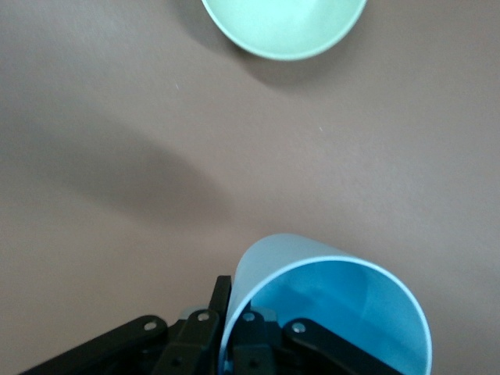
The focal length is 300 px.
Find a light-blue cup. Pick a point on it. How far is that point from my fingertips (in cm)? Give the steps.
Where the fingertips would meet: pixel (233, 305), depth ≈ 16.4 cm
Light-blue cup: pixel (372, 301), depth ≈ 15.3 cm
Forward = object depth − fingertip depth = 15.3 − 16.4 = -1.1 cm
Right of the fingertips ≈ 7.1 cm
Down from the fingertips ≈ -0.6 cm
Straight-line distance = √(forward² + right² + down²) = √((-1.1)² + 7.1² + (-0.6)²) = 7.2 cm
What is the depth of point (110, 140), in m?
0.280
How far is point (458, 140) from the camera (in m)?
0.322
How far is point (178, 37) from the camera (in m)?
0.269
